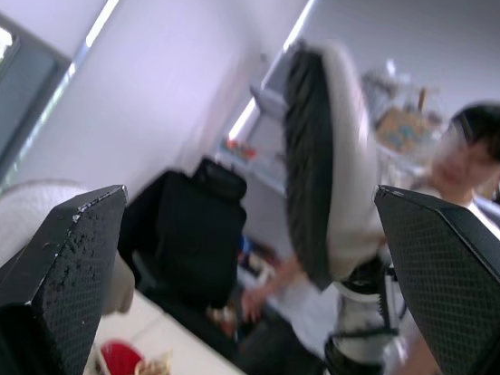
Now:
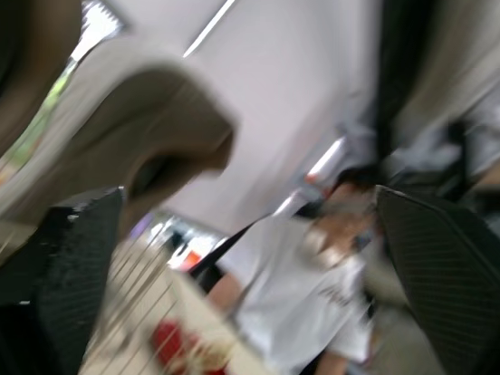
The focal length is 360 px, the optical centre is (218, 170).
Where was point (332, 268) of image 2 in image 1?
hidden
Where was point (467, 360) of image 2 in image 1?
on the gripper
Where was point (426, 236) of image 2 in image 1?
on the gripper
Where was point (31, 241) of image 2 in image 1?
on the gripper
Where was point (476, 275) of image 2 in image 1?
on the gripper
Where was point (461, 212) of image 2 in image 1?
on the gripper
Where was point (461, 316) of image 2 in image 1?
on the gripper
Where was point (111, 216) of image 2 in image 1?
on the gripper
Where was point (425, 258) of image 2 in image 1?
on the gripper
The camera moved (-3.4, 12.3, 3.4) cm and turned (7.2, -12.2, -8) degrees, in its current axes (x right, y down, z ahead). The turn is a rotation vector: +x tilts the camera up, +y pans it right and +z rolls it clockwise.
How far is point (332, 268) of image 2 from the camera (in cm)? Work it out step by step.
Match in image 1: hidden, so can't triangulate
Depth by eye ~ 91.9 cm
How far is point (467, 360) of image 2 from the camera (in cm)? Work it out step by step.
Match in image 1: it moves with the camera, so can't triangulate
Depth by eye ~ 6.5 cm
